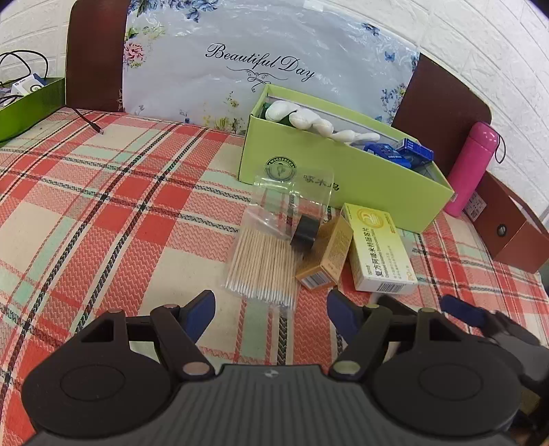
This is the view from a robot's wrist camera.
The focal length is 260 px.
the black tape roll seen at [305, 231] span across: 1.9 centimeters
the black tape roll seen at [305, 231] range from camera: 22.5 centimeters
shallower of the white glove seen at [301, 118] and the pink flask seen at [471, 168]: the white glove
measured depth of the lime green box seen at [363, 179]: 28.3 centimeters
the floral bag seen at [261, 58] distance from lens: 32.9 centimeters
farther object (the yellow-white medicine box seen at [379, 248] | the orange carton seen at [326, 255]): the yellow-white medicine box
